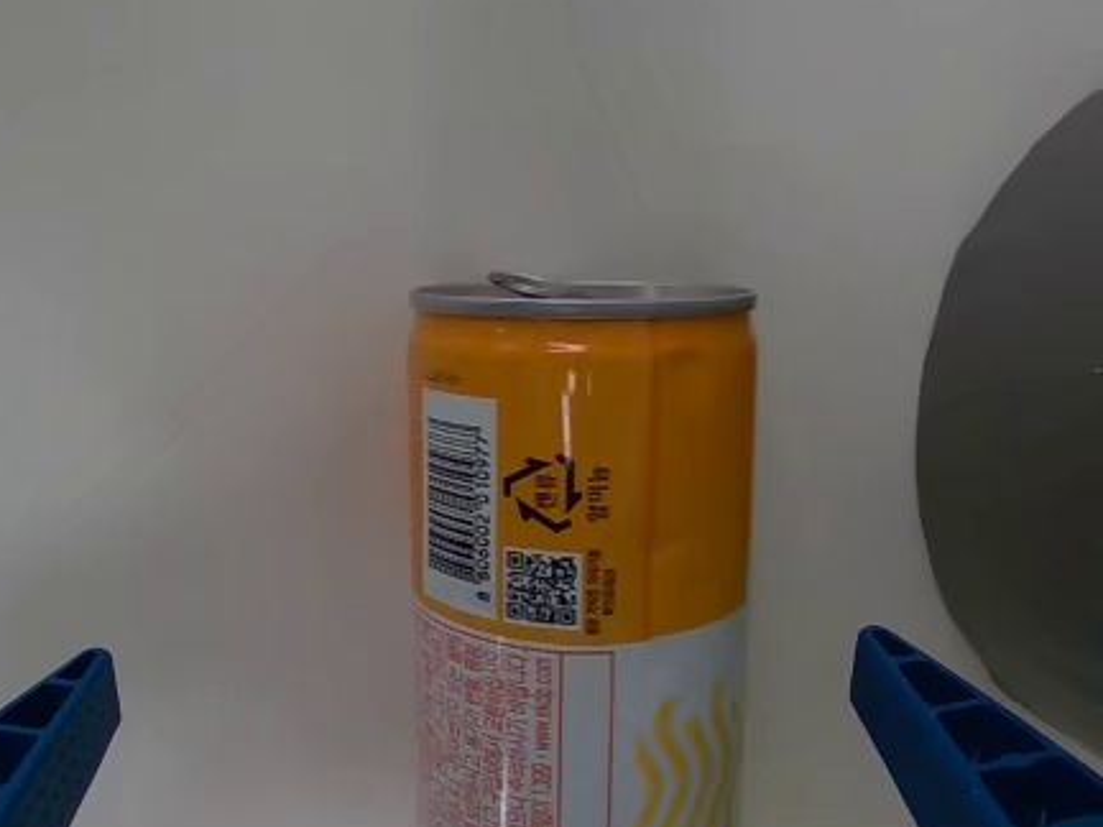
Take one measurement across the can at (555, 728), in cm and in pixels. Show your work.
Actual size ≈ 4.7 cm
Opposite edges: (420, 728), (739, 728)
Size in pixels = 739 - 420 = 319 px
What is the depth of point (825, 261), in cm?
19.4
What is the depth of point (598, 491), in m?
0.130
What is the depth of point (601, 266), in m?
0.181
